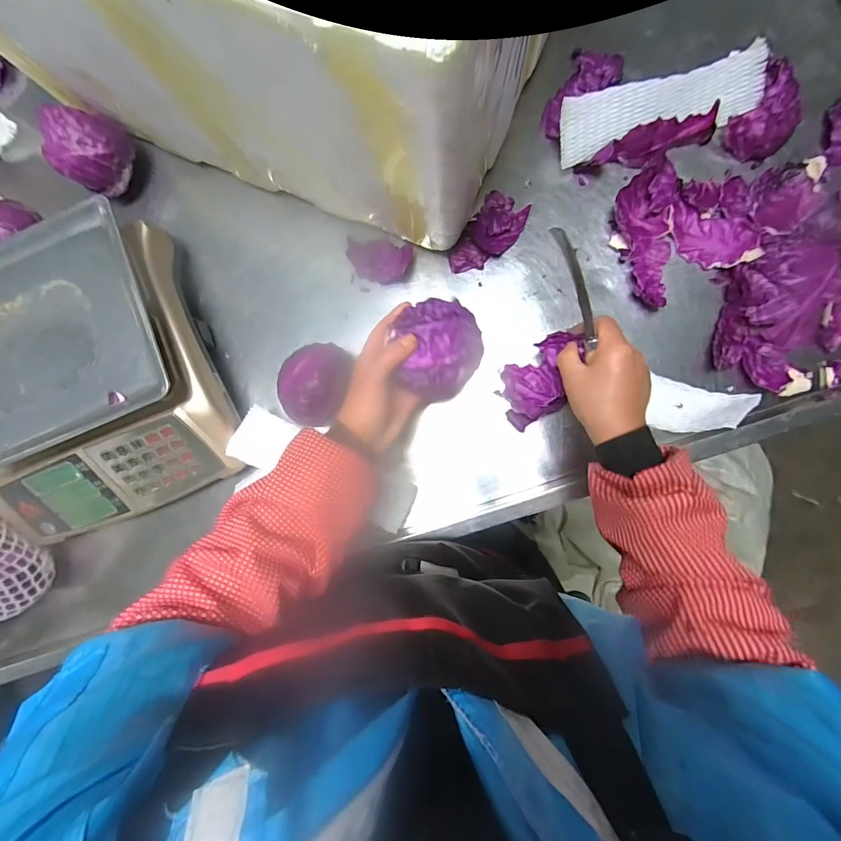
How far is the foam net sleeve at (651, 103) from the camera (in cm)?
44.7
